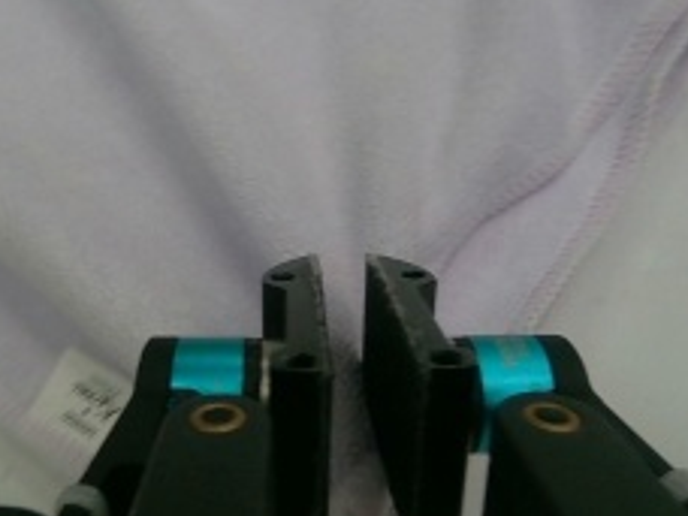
- need distance the spot at (405, 439) to the spot at (420, 300)
Use centimetres. Reply in plain English.
- Straight-line distance, the spot at (405, 439) to the spot at (420, 300): 2 centimetres.
- Depth check: which is nearer the camera, the spot at (420, 300) or the spot at (215, 230)? Answer in a sentence.
- Comparing how far the spot at (420, 300) and the spot at (215, 230) are from the camera, the nearer is the spot at (420, 300).
- is the spot at (484, 239) nearer to camera compared to the spot at (411, 300)
Write 1 for yes and 0 for no.
- 0
- Can you tell me whether the spot at (568, 64) or the spot at (405, 439) is closer to the camera? Answer in a sentence.
- Of the spot at (568, 64) and the spot at (405, 439), the lower depth value goes to the spot at (405, 439).
- Now find how far the spot at (411, 300) is from the spot at (484, 239). Use centimetres. Answer in a sentence.
- The spot at (484, 239) and the spot at (411, 300) sit about 7 centimetres from each other.
- How far does the spot at (116, 466) sit from the spot at (568, 64)? Use centimetres. Reply in plain English.
- Straight-line distance, the spot at (568, 64) to the spot at (116, 466): 16 centimetres.
